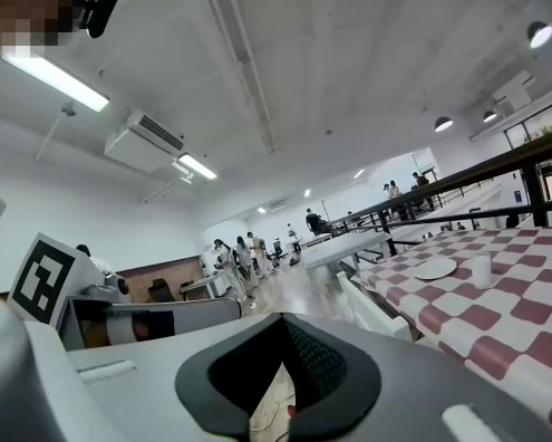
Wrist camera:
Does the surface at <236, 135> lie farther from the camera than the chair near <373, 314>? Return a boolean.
true
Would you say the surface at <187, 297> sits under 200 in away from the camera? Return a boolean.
true
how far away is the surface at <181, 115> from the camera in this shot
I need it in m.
2.293 m from the camera.
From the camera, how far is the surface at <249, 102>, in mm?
About 2513 mm.
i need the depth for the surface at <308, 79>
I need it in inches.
Roughly 95.6 in.
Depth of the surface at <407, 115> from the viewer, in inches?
Close to 137.8 in.
